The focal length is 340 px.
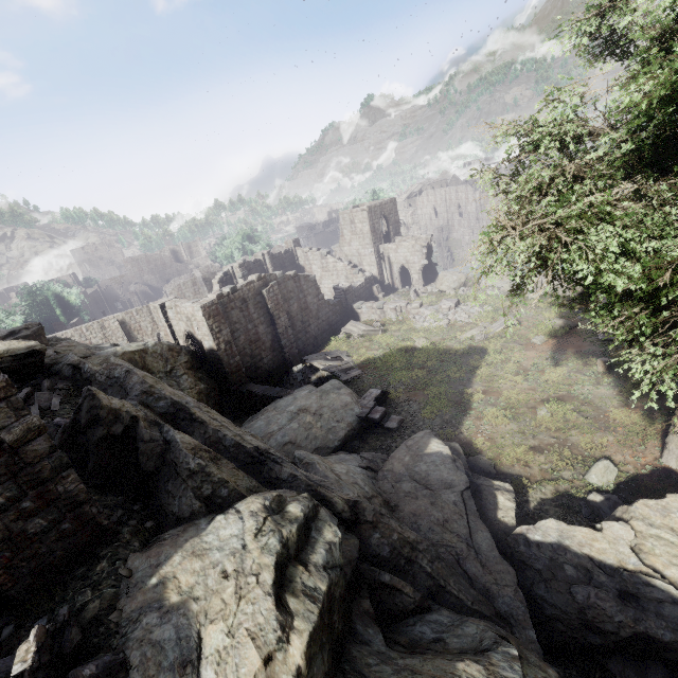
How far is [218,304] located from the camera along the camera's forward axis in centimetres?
2077

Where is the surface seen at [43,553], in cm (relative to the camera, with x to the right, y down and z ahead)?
(-421, 306, 483)

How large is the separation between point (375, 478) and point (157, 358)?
12.7 m

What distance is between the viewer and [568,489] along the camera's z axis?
35.8ft

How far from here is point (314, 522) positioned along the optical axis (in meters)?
5.83

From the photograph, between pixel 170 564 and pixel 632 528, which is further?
pixel 632 528

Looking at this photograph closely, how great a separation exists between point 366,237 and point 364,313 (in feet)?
38.1

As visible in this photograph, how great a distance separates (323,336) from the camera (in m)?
30.0

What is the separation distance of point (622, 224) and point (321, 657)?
820cm

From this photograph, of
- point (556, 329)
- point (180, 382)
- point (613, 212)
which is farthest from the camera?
point (556, 329)

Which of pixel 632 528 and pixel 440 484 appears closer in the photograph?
pixel 632 528

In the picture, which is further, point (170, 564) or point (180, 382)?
point (180, 382)

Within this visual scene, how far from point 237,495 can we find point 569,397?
14.6 m

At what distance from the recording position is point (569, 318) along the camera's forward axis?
69.8 feet

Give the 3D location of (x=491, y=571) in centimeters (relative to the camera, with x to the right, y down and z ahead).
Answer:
(346, 529, 772)

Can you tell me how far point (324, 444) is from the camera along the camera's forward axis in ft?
51.1

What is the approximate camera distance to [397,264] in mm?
39062

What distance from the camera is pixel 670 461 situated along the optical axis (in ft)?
34.8

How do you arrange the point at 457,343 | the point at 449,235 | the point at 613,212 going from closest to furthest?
1. the point at 613,212
2. the point at 457,343
3. the point at 449,235

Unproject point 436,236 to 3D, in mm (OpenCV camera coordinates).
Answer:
(20036, -20902, 69312)

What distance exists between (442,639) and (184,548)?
412cm

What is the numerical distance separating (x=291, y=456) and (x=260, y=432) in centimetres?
217

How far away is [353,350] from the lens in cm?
2634
